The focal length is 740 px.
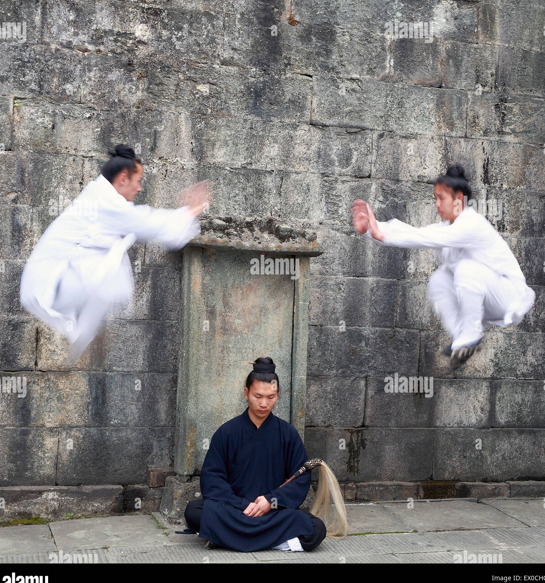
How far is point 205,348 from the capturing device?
633cm

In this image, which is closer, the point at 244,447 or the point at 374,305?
the point at 244,447

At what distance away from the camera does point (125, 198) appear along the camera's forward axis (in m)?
6.36

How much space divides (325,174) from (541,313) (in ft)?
8.49

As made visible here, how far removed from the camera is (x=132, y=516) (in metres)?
6.46

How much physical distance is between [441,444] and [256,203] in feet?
9.65

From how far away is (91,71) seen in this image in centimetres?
648

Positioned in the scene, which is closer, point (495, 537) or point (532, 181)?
point (495, 537)

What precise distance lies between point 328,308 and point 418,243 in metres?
1.05

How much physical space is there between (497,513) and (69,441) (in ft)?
12.8

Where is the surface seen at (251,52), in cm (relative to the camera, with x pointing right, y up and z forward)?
(-19, 219, 681)

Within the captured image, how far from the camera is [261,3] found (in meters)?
6.81

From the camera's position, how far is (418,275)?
7179mm

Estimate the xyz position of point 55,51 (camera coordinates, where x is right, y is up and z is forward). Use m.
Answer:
(-1.87, 2.06, 6.40)

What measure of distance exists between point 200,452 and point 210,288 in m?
1.40

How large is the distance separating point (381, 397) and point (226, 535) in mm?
2272

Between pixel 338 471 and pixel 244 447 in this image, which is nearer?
pixel 244 447

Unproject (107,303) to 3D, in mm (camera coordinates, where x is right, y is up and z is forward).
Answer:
(-1434, -107, 6485)

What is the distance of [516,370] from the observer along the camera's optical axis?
742 centimetres

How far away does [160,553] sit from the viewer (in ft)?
18.1

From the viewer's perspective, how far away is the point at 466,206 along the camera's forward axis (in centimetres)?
676
